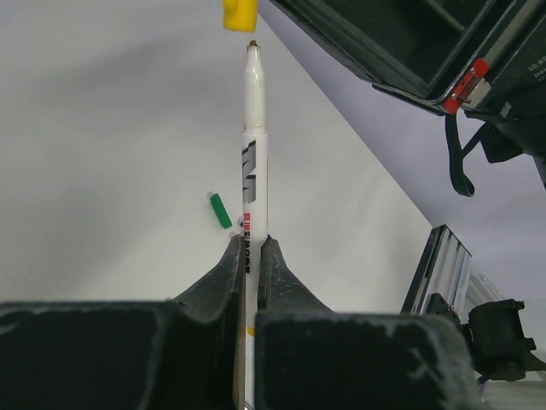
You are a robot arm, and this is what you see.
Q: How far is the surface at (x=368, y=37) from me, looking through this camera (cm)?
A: 11.2 centimetres.
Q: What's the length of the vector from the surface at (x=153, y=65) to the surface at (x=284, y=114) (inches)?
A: 8.5 inches.
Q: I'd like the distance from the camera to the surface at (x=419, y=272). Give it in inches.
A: 23.2 inches.
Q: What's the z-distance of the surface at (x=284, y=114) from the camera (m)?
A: 0.556 metres.
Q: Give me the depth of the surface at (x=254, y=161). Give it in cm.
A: 12.3 centimetres.
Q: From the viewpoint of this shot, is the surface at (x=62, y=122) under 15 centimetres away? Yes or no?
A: No.
